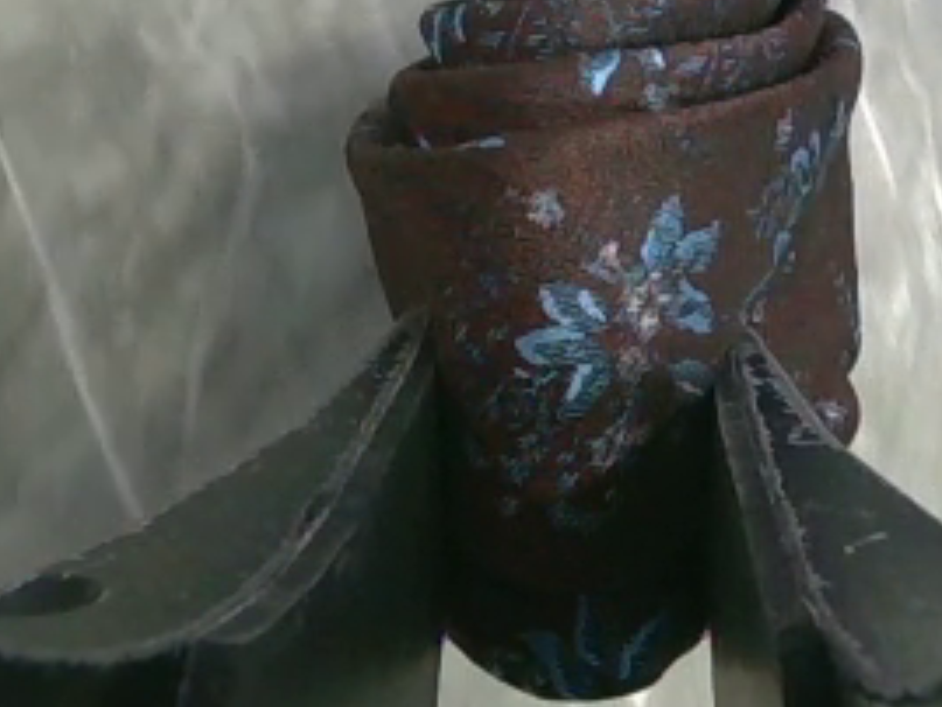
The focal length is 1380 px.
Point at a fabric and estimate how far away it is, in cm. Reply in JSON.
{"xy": [604, 180], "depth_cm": 11.9}
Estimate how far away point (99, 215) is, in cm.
20.0
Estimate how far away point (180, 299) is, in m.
0.206
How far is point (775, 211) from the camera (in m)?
0.130
